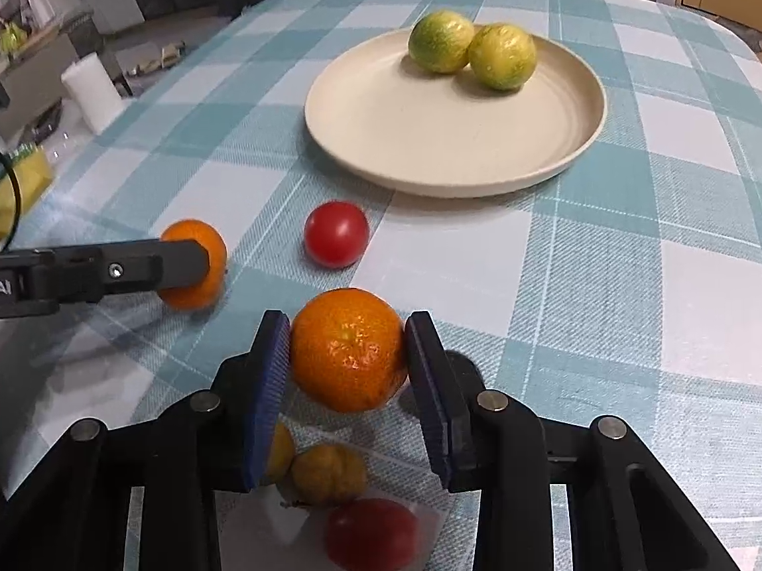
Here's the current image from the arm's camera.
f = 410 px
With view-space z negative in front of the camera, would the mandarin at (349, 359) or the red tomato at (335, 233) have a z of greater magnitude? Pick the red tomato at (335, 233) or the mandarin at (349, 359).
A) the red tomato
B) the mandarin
A

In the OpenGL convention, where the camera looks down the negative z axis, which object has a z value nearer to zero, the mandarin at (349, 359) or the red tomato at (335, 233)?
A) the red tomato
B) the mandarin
B

